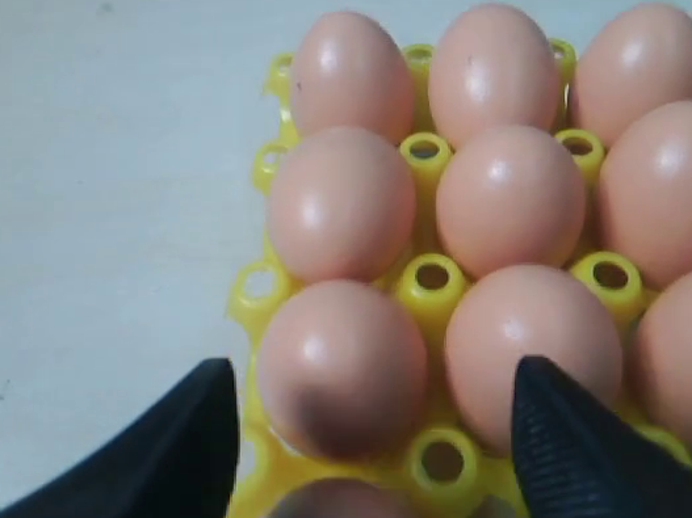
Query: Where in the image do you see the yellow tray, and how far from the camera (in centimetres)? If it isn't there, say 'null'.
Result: (402,293), 17.7cm
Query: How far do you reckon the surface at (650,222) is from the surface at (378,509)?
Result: 10.5cm
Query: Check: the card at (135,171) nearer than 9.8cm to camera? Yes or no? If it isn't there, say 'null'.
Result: null
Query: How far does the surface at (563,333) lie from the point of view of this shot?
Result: 14.4cm
